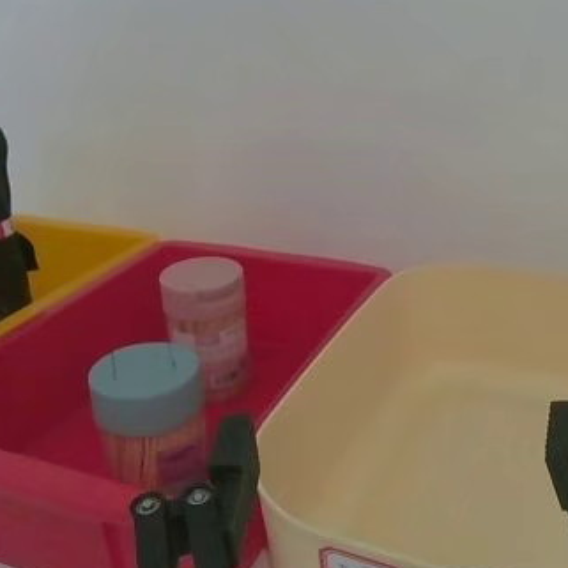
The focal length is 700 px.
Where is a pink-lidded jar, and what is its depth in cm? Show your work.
Pixel: (204, 289)
Endpoints: (199, 259), (217, 401)
Span in the image = sqrt((217 - 199)^2 + (401 - 259)^2) = 143 px
True span: about 8.8 cm
Distance from the camera = focal length * true span / span in the image = 700 * 8.8 / 143 = 43.1 cm
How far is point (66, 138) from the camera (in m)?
0.585
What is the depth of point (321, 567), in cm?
23.7
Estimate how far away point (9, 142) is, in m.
0.611
